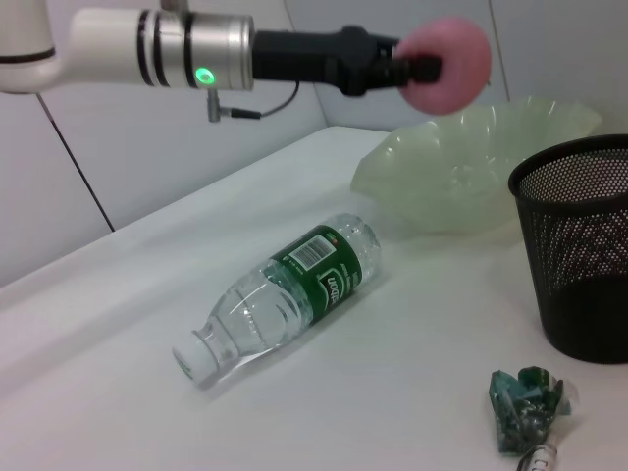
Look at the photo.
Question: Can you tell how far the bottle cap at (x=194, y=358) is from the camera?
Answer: 41.6 cm

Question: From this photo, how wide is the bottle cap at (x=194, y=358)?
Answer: 2.3 cm

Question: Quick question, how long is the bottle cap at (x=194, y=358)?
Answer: 3.3 cm

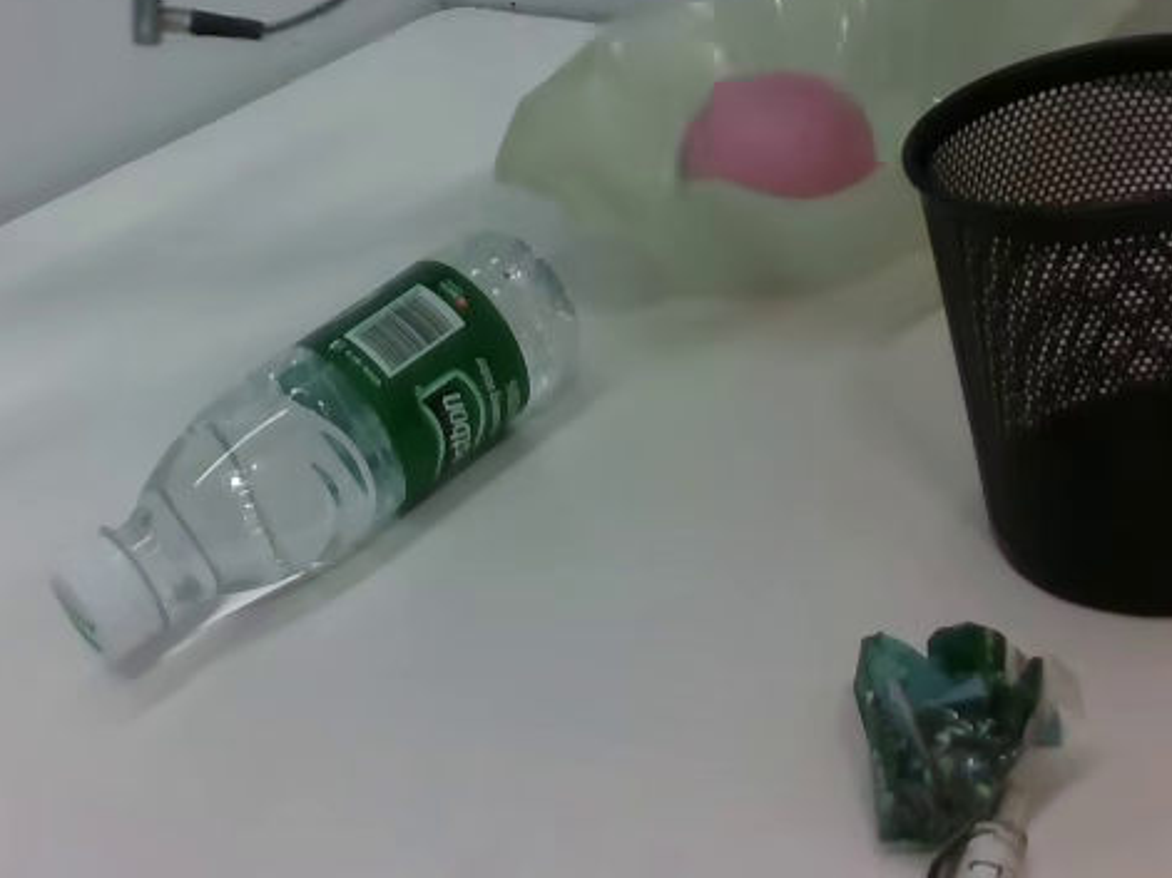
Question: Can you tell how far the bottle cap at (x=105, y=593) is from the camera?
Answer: 41.7 cm

